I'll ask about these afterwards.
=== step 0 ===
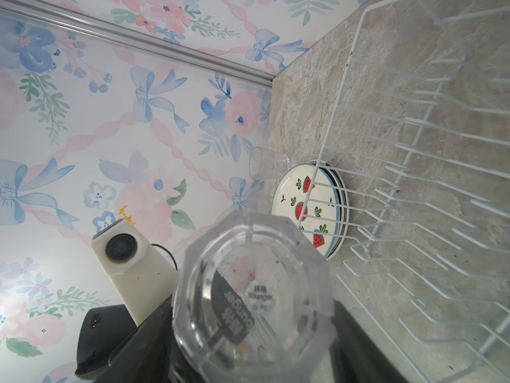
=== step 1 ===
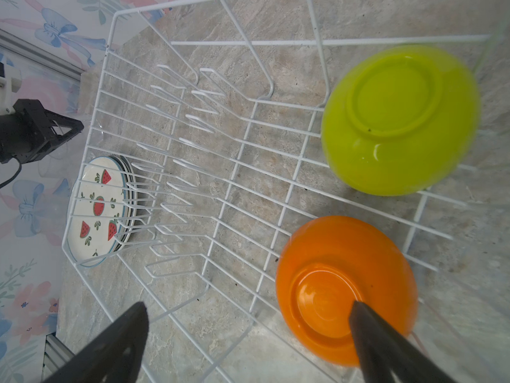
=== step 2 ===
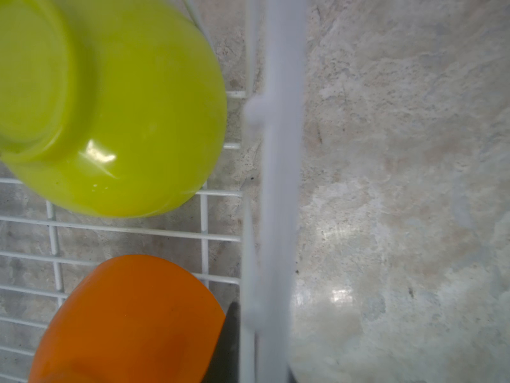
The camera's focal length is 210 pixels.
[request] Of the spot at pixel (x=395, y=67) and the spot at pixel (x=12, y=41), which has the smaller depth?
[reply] The spot at pixel (x=12, y=41)
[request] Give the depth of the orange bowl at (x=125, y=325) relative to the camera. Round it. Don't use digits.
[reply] Ten centimetres
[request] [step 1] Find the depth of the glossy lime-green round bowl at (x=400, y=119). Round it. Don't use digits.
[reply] Fourteen centimetres
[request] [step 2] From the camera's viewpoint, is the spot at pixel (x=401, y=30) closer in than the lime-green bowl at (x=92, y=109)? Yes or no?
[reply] No
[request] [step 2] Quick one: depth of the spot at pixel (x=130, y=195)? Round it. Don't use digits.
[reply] Eight centimetres
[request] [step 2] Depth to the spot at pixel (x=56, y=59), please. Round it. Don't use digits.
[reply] Six centimetres
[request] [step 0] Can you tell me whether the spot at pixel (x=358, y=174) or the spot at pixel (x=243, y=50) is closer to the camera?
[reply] The spot at pixel (x=358, y=174)
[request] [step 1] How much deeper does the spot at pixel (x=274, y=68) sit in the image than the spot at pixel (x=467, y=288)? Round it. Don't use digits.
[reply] Eleven centimetres
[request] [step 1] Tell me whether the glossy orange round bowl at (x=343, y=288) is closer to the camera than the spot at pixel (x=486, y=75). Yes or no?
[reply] Yes
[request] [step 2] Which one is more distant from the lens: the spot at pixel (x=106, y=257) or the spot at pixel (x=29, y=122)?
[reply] The spot at pixel (x=106, y=257)
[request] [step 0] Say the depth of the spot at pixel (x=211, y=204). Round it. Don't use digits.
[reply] Seventy-one centimetres
